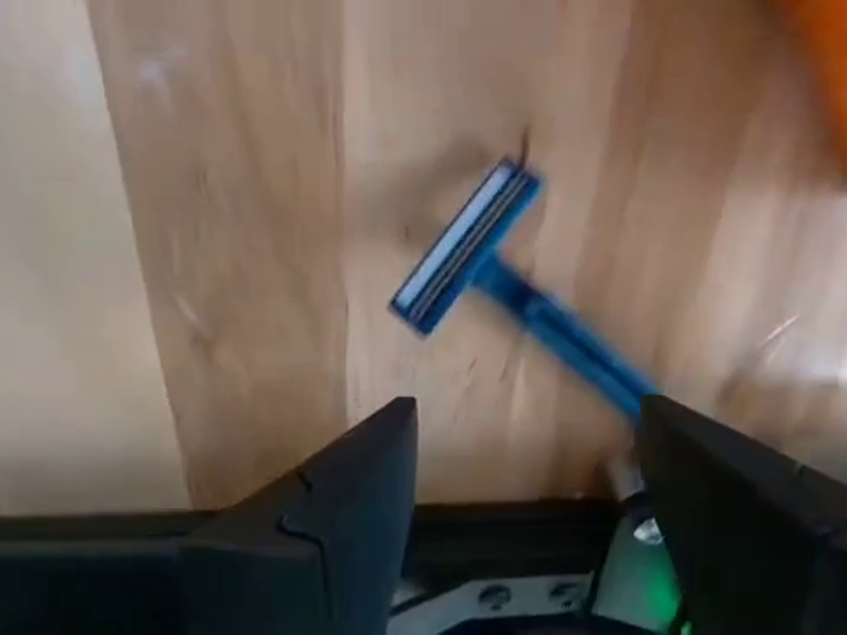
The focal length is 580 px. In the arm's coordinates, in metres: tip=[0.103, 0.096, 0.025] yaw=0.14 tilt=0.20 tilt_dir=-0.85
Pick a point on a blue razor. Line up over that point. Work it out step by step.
Blue razor: at (507, 300)
Spot straight below the gripper: (510, 323)
Gap right in the image ~ -0.001 m
Gap up in the image ~ 0.006 m
Image right, in the arm's axes = (cos(yaw), sin(yaw)) = (cos(0.14), sin(0.14)) = (0.990, 0.140)
Image up, in the arm's axes = (-sin(yaw), cos(yaw)) = (-0.140, 0.990)
Move = gap right * image right + gap up * image up = -0.001 * (0.990, 0.140) + 0.006 * (-0.140, 0.990) = (-0.002, 0.006) m
New position = tip + move = (0.103, 0.096) + (-0.002, 0.006) = (0.101, 0.102) m
Distance to move = sqrt((-0.002)**2 + 0.006**2) = 0.006 m
Already lined up (within 0.02 m)? 0.006 < 0.02, so yes
